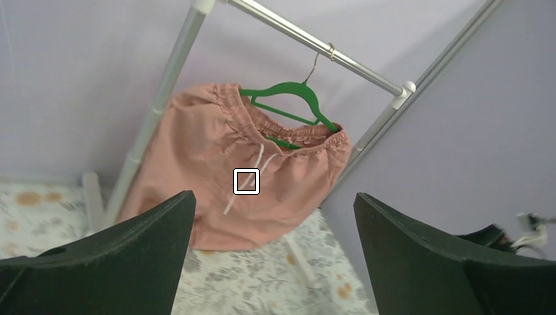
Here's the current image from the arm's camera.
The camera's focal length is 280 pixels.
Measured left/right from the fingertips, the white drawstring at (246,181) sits 6.5cm left.
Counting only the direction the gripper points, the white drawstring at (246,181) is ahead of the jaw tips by 26.0cm.
